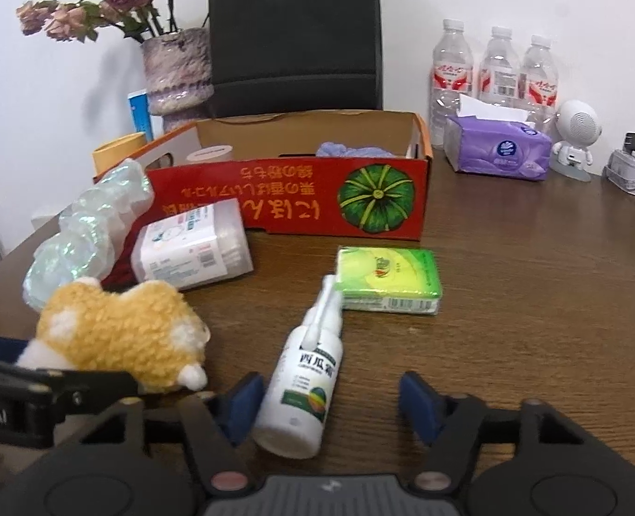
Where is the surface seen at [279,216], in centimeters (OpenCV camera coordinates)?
(-3.2, -3.5, 28.9)

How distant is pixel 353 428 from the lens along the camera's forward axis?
14.5 centimetres

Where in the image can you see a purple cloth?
[356,150]

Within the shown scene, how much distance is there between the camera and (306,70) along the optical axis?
0.440 metres

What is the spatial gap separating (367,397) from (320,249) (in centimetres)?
14.0

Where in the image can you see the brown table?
[542, 316]

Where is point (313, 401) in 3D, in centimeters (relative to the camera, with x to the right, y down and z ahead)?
(-0.2, 5.7, 13.0)

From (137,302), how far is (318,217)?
6.55 inches

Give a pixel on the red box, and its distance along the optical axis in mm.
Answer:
(286, 199), 277 mm

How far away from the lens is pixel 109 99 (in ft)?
2.178

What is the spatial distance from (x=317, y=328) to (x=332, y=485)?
0.361ft

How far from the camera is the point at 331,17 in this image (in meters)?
0.389

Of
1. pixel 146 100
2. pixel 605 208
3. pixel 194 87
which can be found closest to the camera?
pixel 605 208

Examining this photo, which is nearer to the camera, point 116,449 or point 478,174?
point 116,449

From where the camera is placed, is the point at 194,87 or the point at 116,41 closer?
the point at 194,87

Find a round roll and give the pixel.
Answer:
[211,153]

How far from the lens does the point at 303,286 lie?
0.237 metres

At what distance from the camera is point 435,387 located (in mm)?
160

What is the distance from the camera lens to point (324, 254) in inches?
10.53

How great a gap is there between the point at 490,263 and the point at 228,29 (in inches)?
18.82

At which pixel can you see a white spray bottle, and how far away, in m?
[304,381], 0.137 m

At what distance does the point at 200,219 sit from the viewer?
24.1 cm

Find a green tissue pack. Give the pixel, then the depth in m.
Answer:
(388, 278), 0.204 m
